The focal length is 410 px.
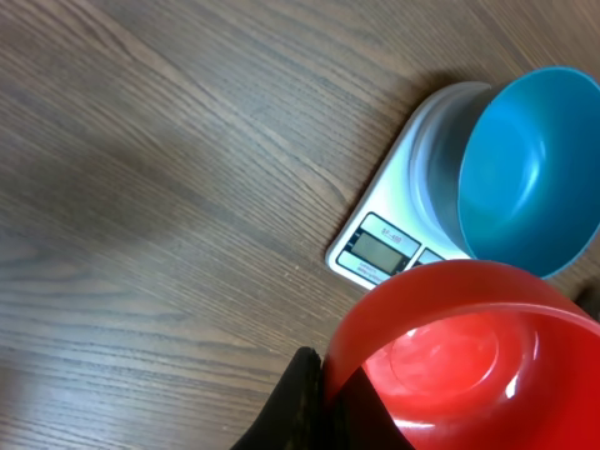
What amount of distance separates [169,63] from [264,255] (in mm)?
162

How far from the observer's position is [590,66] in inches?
16.43

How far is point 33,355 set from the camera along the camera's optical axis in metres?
0.309

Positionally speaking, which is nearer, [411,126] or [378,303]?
[378,303]

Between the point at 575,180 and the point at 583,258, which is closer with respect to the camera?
the point at 575,180

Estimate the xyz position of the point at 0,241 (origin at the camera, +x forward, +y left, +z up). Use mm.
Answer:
(286, 200, -11)

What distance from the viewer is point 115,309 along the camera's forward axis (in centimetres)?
32.0

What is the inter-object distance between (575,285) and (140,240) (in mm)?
508

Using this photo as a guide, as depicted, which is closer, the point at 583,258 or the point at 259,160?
the point at 259,160

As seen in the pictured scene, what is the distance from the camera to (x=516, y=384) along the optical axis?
94mm

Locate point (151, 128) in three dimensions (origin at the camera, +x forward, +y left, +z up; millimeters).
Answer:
(298, 105, 69)

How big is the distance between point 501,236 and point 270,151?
0.225m

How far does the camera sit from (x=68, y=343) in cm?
31.5

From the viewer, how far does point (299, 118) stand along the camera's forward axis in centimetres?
33.0

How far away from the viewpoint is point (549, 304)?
66 mm

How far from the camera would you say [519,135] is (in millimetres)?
351

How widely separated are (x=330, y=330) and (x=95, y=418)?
206 millimetres

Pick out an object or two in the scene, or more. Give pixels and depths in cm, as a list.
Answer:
- white scale (386, 244): 36.0 cm
- bright-blue bowl (543, 163): 35.9 cm
- orange-red scoop (493, 363): 9.4 cm
